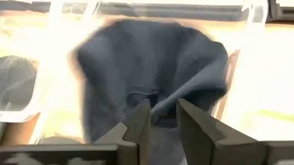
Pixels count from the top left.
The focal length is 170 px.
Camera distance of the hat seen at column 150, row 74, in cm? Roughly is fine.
About 23 centimeters from the camera.
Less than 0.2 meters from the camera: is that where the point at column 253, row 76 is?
no
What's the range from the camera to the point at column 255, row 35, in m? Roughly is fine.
Close to 0.28 meters.
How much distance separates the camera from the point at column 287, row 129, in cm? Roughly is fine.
24 centimeters or so.
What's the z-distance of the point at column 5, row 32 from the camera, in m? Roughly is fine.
The depth is 0.49 meters.
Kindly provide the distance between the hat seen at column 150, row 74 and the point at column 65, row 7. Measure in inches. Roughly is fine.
About 6 inches apart.
